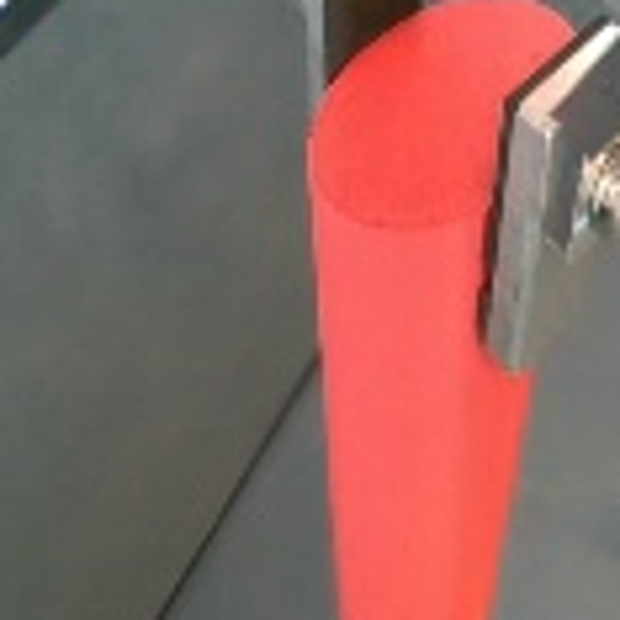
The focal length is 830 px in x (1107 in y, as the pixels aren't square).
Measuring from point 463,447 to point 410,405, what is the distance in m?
0.017

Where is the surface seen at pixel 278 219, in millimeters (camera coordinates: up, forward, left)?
(41, 519, 18)

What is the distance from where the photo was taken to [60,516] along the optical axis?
419mm

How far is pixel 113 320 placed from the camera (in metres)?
0.449

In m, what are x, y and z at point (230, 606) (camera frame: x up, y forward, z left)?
(-0.121, 0.447, 0.042)

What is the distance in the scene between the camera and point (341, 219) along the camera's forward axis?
5.04 inches

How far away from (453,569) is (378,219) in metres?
0.084

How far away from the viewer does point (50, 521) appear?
41.6cm

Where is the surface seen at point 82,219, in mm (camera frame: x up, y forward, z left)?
(34, 447, 117)

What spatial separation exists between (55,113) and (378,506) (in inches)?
12.91

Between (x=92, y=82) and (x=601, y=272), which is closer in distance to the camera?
(x=92, y=82)

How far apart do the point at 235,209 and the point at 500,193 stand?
15.23 inches

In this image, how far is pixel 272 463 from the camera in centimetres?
49.3

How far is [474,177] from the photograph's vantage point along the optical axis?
0.128 meters

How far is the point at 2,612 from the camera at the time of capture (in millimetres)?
397

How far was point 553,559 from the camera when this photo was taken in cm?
44.2

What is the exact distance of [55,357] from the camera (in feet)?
1.405

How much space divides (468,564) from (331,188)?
0.289 feet

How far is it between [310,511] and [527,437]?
5.26 inches

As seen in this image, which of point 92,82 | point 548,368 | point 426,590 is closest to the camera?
point 426,590

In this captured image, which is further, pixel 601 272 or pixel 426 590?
pixel 601 272

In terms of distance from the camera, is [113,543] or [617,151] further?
[113,543]

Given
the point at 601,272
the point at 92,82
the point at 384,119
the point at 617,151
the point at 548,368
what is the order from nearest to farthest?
the point at 617,151 < the point at 384,119 < the point at 92,82 < the point at 548,368 < the point at 601,272
